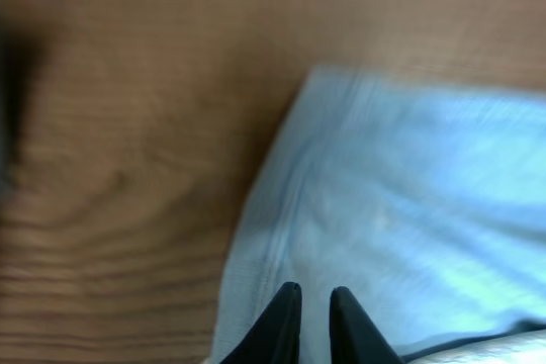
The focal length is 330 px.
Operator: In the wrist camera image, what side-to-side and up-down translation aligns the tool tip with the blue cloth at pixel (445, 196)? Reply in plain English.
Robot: That's 5.1 cm right and 1.1 cm up.
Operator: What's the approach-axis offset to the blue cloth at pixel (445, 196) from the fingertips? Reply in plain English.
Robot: 4.3 cm from the fingertips.
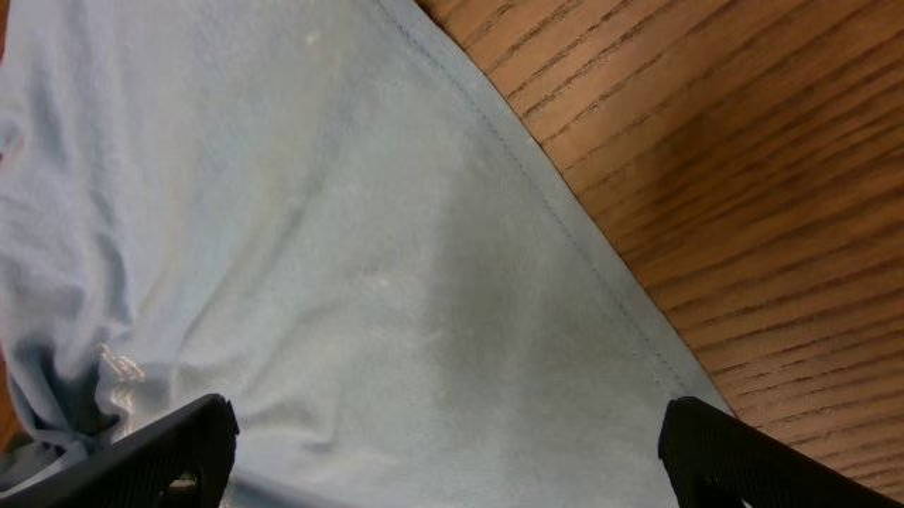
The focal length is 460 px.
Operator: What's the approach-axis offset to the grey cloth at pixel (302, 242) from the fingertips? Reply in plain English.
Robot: 10.9 cm from the fingertips.
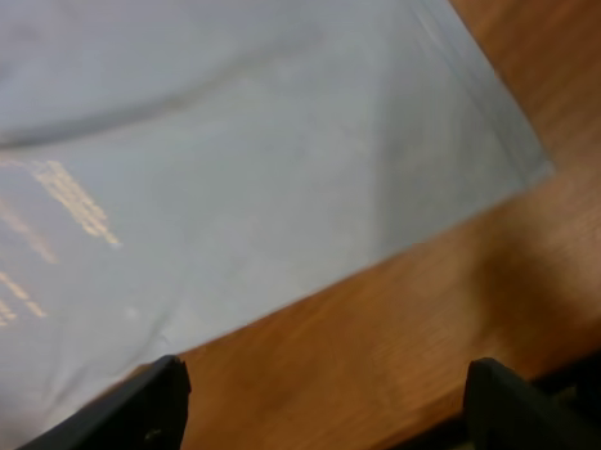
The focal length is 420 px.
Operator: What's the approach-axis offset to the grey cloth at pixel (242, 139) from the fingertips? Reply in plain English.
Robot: 17.4 cm from the fingertips.
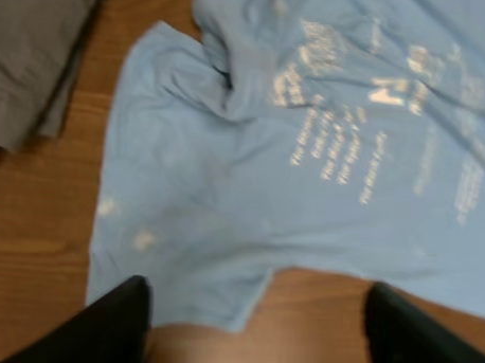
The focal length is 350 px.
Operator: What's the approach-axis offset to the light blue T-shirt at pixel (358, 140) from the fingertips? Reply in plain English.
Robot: 30.3 cm from the fingertips.
